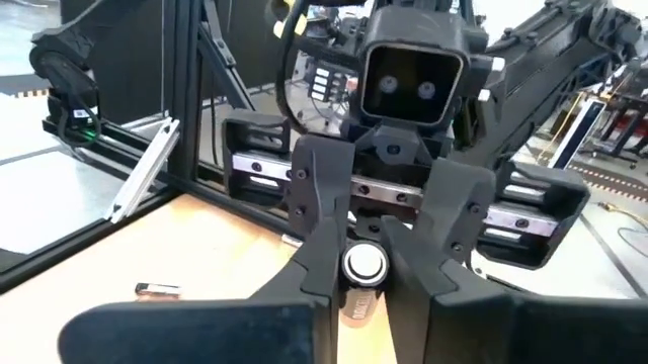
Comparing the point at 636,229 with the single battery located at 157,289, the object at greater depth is the point at 636,229.
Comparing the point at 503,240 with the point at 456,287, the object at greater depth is the point at 503,240.
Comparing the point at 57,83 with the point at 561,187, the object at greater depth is the point at 57,83.
